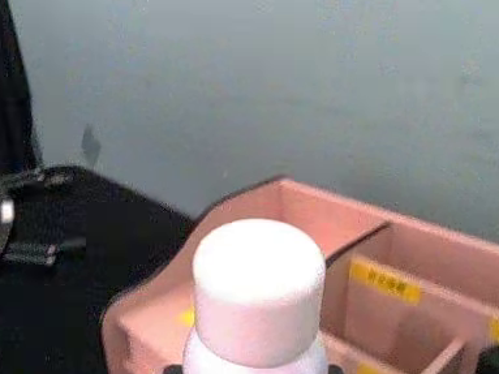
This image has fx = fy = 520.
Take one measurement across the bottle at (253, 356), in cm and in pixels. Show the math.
Physical span ≈ 3.7 cm
Endpoints: (184, 357), (324, 355)
Apparent span = sqrt((324 - 184)^2 + (357 - 355)^2) = 140 px
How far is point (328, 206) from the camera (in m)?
0.406
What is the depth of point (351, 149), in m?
0.480
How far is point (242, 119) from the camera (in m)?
0.574
